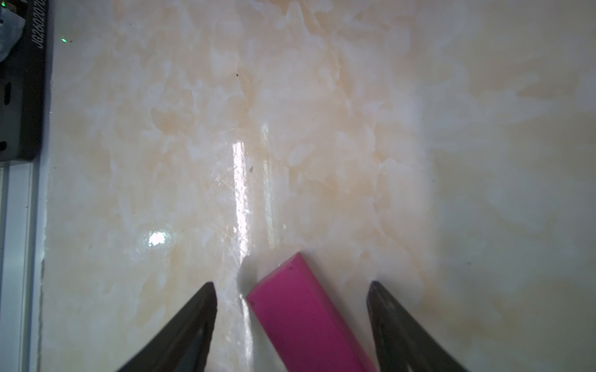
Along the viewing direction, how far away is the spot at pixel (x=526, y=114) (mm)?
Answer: approximately 91 millimetres
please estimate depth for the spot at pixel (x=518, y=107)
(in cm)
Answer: approximately 9.2 centimetres
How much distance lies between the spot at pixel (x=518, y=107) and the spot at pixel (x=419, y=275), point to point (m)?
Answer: approximately 0.082 metres
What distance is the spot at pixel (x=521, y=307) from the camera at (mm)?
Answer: approximately 85 millimetres
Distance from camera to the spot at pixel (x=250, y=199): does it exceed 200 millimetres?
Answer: nope
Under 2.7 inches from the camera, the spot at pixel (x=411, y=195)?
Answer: nope
